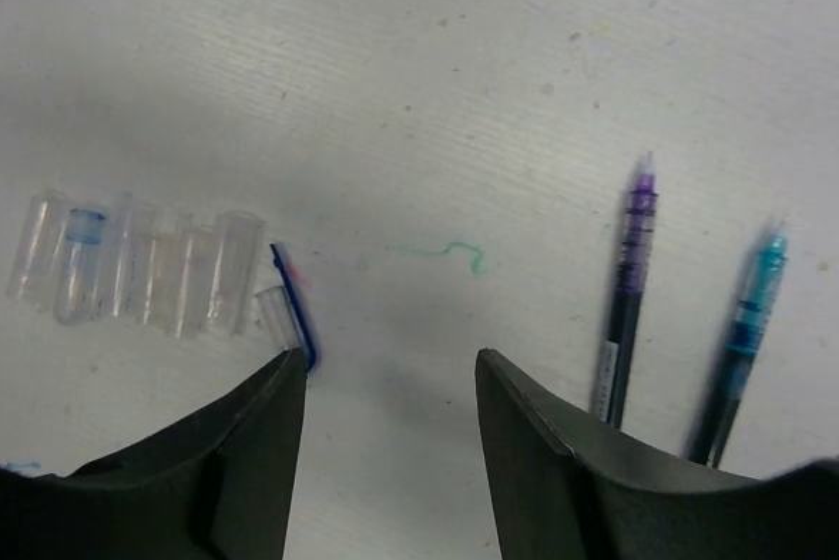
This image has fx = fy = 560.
| viewer distance to the blue pen at column 755, row 307 | 7.3 inches |
| the blue pen at column 755, row 307 left or right of hand | right |
| left or right the purple pen at column 616, row 358 | right |
| depth of the purple pen at column 616, row 358 | 7.6 inches |
